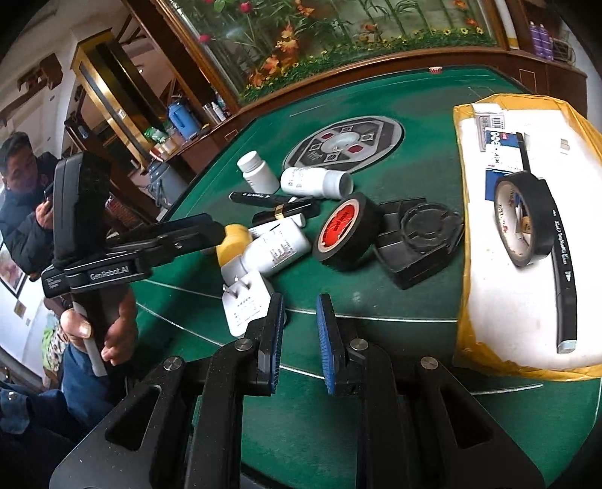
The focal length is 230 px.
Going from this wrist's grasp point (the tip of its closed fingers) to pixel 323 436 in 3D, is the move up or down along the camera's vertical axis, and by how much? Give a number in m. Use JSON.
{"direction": "down", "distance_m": 0.073}

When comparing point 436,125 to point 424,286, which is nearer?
point 424,286

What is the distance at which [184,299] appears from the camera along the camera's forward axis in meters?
0.241

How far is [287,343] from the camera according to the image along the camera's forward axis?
15.3 cm

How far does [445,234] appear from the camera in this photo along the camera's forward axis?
0.409ft

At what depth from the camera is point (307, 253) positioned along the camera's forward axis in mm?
201

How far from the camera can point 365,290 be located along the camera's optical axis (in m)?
0.155

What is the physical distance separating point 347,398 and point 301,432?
3.6 cm

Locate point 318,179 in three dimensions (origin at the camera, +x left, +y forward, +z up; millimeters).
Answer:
(-20, 219, 65)

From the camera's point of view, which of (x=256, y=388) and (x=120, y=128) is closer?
(x=256, y=388)

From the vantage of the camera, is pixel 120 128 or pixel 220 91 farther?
pixel 120 128

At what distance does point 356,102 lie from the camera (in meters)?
0.426

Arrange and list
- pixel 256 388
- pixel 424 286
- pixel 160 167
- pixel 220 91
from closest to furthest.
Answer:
1. pixel 256 388
2. pixel 424 286
3. pixel 160 167
4. pixel 220 91

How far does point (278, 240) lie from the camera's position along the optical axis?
7.23 inches

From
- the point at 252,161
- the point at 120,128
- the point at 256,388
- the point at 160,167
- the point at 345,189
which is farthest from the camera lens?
the point at 120,128

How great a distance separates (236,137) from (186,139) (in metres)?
1.259

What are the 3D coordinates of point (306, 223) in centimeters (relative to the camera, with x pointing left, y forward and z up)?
(-0.8, 22.8, 2.3)

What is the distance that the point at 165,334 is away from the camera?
217mm

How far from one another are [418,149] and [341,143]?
0.121 metres

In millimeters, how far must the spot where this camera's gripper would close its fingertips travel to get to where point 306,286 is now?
50

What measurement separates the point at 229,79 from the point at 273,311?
1.701 m

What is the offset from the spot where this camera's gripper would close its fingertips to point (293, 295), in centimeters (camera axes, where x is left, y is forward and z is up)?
(0.5, 4.9, -0.2)

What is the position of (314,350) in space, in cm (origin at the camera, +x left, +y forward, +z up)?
(-1.1, 14.2, -6.8)

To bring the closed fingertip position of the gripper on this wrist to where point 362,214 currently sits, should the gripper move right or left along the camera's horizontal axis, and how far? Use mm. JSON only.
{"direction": "right", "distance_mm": 40}

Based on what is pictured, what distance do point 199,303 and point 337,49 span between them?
1398 mm

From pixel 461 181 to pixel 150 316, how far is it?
15.41 inches

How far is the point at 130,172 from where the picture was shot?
301.4cm
